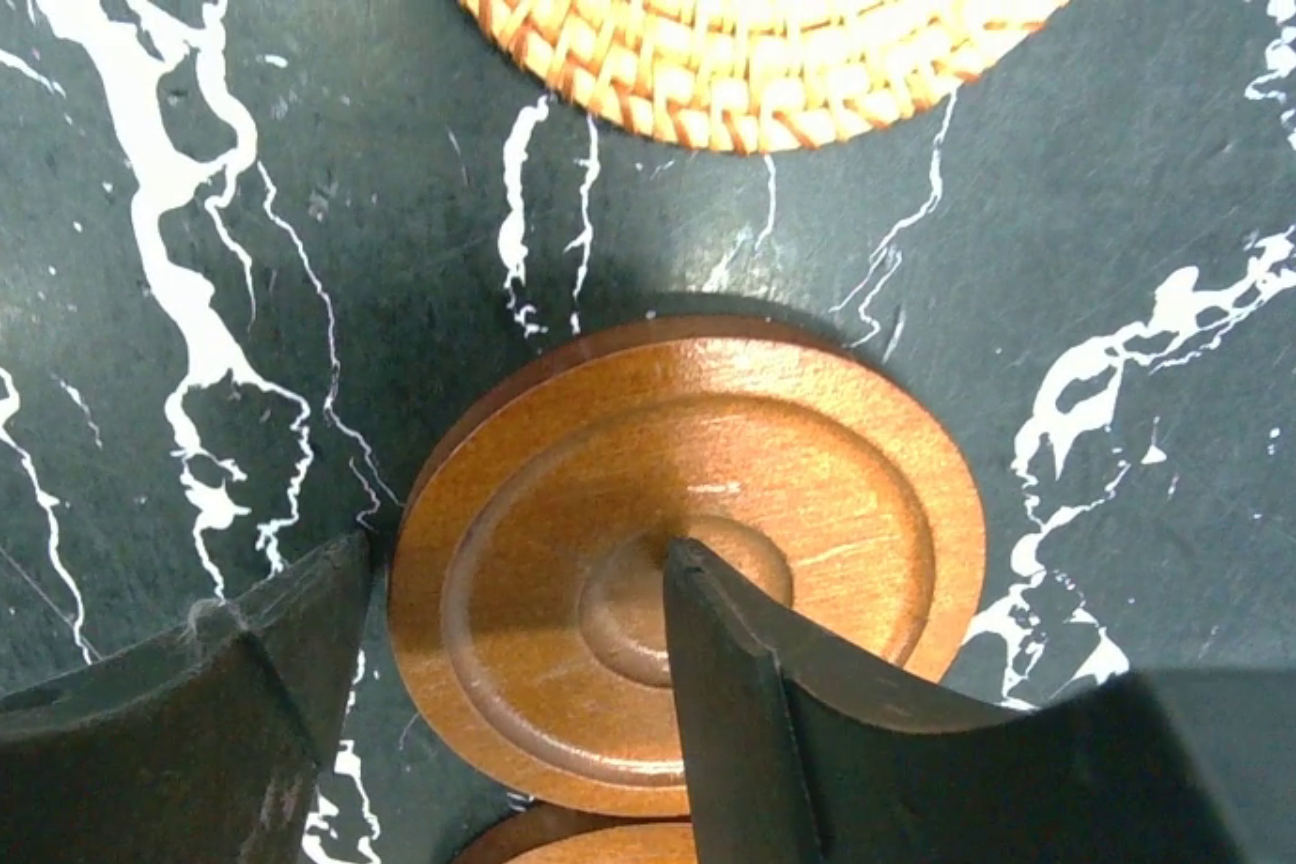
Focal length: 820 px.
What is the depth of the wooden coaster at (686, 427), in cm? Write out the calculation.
Real span ≈ 10.5 cm
Edges: (412, 691), (931, 415)
Apparent span = √((931 − 412)² + (691 − 415)²) = 588 px
Distance from the camera = focal length × real span ÷ apparent span = 820 × 10.5 ÷ 588 = 14.6 cm
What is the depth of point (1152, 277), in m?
0.134
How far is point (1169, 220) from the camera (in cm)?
13.0
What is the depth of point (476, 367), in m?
0.136
